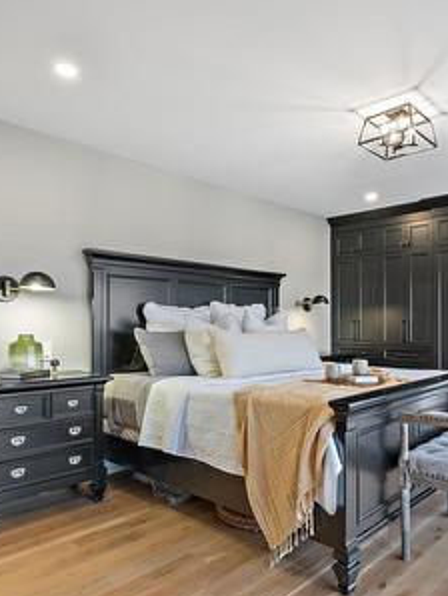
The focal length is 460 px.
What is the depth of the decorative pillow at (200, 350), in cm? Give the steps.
Edges: (200, 323), (204, 376)
Physical span ≈ 37.0 cm
Span in pixels = √((204 − 200)² + (376 − 323)²) = 53 px
Distance from the camera = focal length × physical span / span in pixels = 460 × 37.0 / 53 = 321.1 cm
